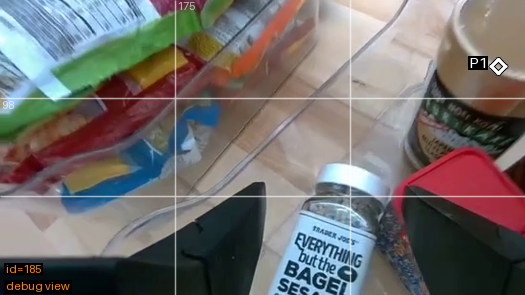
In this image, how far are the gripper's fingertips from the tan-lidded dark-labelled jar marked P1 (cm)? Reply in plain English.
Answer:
Straight-line range from the fingertips to the tan-lidded dark-labelled jar marked P1: 7.9 cm.
